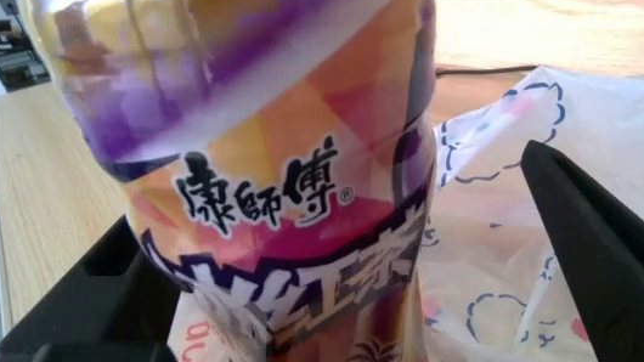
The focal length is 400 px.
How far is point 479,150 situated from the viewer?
0.156 m

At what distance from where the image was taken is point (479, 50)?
43.4cm

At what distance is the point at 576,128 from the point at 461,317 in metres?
0.085

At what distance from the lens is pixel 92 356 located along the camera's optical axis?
62mm

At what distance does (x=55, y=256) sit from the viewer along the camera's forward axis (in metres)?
0.256

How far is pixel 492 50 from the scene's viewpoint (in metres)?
0.421

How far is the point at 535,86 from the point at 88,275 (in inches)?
6.04

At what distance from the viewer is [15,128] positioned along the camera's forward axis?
527mm

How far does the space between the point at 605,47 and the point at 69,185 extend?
0.479m

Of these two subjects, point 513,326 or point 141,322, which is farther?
point 513,326

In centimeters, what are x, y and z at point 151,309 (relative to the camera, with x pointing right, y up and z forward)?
(-3.4, -2.6, 8.2)

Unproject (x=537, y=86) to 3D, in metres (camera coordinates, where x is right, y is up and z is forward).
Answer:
(0.082, 0.036, 0.146)

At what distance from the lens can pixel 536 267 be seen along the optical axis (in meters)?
0.159

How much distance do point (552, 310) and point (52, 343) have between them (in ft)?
0.509

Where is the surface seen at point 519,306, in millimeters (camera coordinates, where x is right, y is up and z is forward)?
(77, -49, 151)

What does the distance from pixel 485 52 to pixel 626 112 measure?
324 millimetres

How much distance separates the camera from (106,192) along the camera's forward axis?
316 millimetres

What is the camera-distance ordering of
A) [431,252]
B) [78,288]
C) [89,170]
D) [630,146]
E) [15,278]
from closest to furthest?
[78,288] < [630,146] < [431,252] < [15,278] < [89,170]

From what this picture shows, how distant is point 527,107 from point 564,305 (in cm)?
7.7

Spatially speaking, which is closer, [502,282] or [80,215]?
[502,282]

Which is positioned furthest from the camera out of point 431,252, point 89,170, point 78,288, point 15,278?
point 89,170

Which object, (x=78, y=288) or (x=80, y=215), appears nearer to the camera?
(x=78, y=288)

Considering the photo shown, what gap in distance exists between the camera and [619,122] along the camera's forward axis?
0.452 feet
